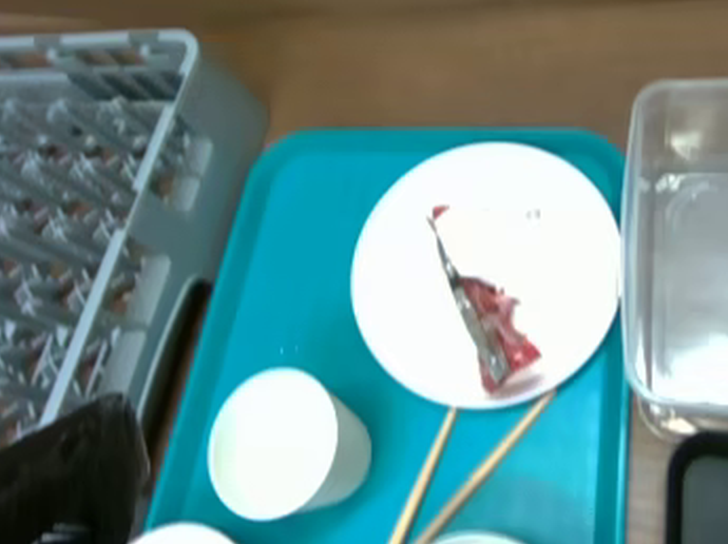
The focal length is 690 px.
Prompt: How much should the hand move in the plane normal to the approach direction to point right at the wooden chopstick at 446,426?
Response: 1.5 cm left, 25.2 cm down

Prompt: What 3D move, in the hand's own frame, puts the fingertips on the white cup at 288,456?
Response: 9.9 cm left, 21.8 cm down, 20.4 cm forward

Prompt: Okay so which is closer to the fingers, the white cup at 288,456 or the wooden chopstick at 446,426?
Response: white cup

